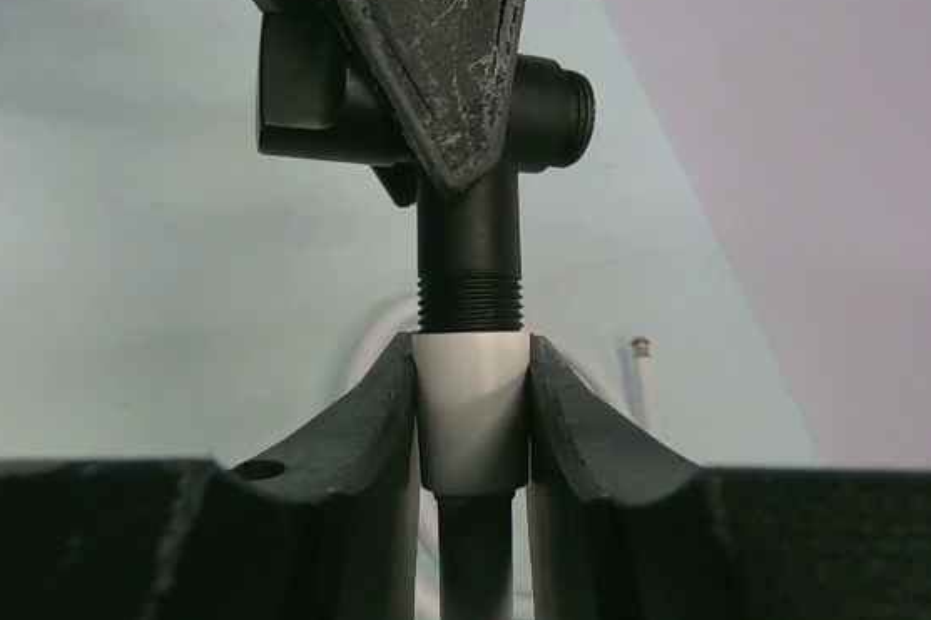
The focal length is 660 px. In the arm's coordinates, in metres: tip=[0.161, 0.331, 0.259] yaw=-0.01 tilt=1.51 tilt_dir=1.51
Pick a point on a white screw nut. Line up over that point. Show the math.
White screw nut: at (472, 410)
Where the gripper would land: (189, 541)
Error right in the image ≈ -0.013 m, ignoring height (the point only appears right of the landing spot because of the viewpoint)
Error up in the image ≈ -0.023 m, ignoring height (the point only appears above the landing spot because of the viewpoint)
Image right, in the arm's axes = (cos(yaw), sin(yaw)) = (cos(-0.01), sin(-0.01)) = (1.000, -0.010)
Image up, in the arm's axes = (-sin(yaw), cos(yaw)) = (0.010, 1.000)
Move = error right × image right + error up × image up = -0.013 × (1.000, -0.010) + (-0.023) × (0.010, 1.000) = (-0.013, -0.023) m
New position = tip + move = (0.161, 0.331) + (-0.013, -0.023) = (0.148, 0.308) m
Length of the move = √((-0.013)² + (-0.023)²) = 0.026 m
Lined up to begin with (within 0.02 m)? 0.026 ≥ 0.02, so no
